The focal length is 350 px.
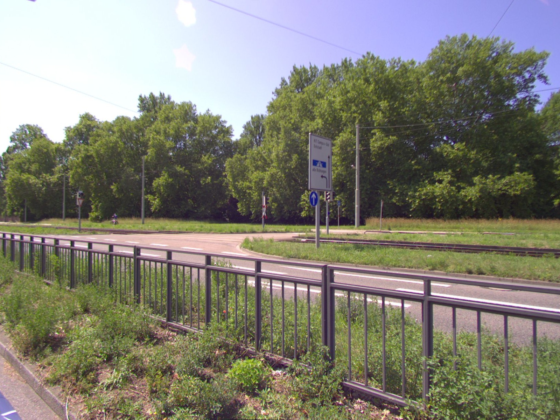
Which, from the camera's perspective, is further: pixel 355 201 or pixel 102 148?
pixel 102 148

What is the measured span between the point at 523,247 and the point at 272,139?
159 ft

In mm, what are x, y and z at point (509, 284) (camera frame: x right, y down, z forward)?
(5415, 1708, 8680)

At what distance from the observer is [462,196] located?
126 ft

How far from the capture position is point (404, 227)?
34145mm

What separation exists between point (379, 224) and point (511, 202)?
594 inches

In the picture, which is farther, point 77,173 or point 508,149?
point 77,173

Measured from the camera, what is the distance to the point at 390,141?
40.1 m

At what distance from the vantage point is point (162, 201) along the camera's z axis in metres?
61.3

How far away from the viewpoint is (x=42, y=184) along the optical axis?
76.2 meters

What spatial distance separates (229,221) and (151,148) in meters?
19.7

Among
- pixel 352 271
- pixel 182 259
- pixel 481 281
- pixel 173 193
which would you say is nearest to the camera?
pixel 481 281

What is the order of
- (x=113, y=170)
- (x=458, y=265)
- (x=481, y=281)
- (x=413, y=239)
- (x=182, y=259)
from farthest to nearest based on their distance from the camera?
(x=113, y=170)
(x=413, y=239)
(x=182, y=259)
(x=458, y=265)
(x=481, y=281)

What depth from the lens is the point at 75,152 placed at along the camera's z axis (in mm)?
65844

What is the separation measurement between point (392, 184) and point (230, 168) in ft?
78.3

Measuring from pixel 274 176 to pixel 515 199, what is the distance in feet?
90.3

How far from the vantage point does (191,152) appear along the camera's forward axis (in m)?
73.3

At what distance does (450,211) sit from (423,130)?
10.7 meters

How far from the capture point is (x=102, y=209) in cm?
6446

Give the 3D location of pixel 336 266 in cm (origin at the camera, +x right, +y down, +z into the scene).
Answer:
(185, 184, 1175)

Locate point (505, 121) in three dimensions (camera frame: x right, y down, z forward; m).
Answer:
(26.73, -10.24, 43.49)

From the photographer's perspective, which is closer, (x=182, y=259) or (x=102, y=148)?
(x=182, y=259)

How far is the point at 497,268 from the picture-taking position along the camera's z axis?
9.36 metres
